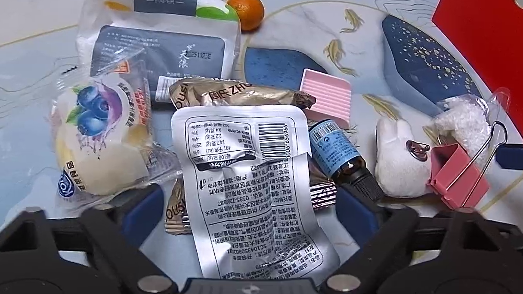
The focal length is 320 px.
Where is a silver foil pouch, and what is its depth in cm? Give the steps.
Pixel: (253, 182)
Edges: (186, 205), (309, 182)
Apparent size = √((309 − 186)² + (205 − 182)²) = 125 px
Actual size ≈ 5.9 cm
Distance = focal length × actual size / apparent size = 320 × 5.9 / 125 = 15.1 cm
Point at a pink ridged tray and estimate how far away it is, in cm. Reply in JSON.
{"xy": [327, 99], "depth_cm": 24.4}
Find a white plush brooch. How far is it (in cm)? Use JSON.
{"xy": [399, 161], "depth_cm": 18.3}
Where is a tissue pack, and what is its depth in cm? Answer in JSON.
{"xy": [157, 27], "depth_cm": 22.0}
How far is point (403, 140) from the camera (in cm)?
19.5
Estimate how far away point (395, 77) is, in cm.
27.5
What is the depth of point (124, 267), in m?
0.065
